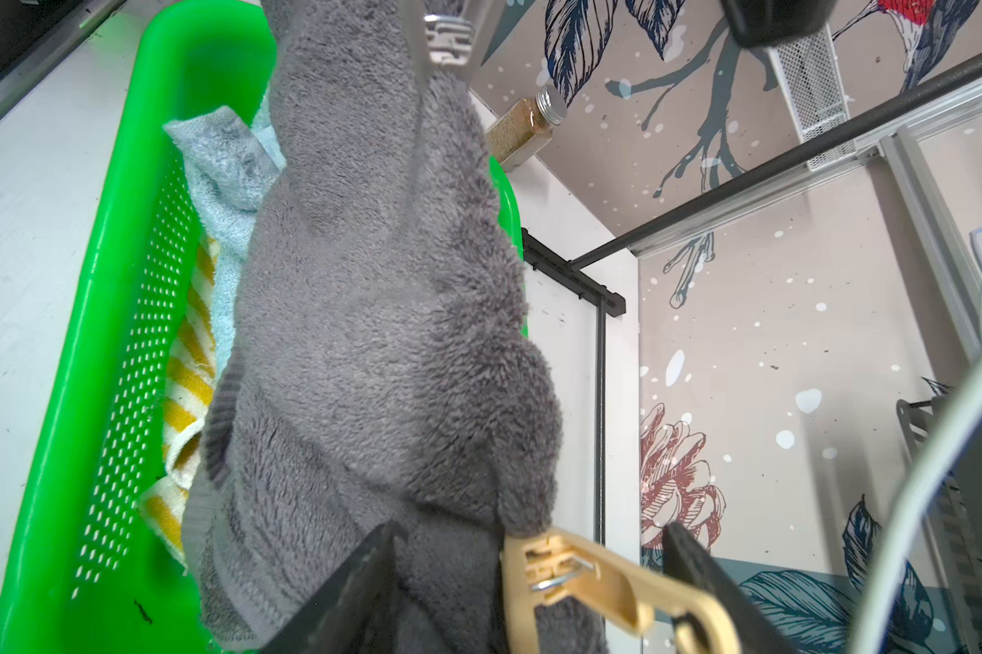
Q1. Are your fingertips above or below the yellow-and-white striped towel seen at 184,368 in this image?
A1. In the image, the fingertips are below the yellow-and-white striped towel seen at 184,368.

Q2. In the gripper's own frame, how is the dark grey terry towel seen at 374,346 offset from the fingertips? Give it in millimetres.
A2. The hand-frame displacement from the fingertips to the dark grey terry towel seen at 374,346 is 45 millimetres left, 36 millimetres up and 29 millimetres forward.

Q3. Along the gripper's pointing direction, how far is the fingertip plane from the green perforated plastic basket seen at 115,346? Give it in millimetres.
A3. The green perforated plastic basket seen at 115,346 is 80 millimetres ahead.

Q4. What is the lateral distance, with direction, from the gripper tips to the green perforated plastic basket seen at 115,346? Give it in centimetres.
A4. Close to 18.4 centimetres left.

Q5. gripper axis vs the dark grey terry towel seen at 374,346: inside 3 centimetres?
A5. No.

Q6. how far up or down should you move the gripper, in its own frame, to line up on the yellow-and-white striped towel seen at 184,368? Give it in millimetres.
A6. The up/down offset of the yellow-and-white striped towel seen at 184,368 from the tool axis, in the gripper's frame, is 31 millimetres down.

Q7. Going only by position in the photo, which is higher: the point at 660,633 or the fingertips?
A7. In the photo, the fingertips appear higher than the point at 660,633.

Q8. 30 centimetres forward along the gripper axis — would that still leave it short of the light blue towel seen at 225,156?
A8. No.

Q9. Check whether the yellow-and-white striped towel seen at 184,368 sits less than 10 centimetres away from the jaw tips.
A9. No.

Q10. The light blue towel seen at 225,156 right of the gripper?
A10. No.

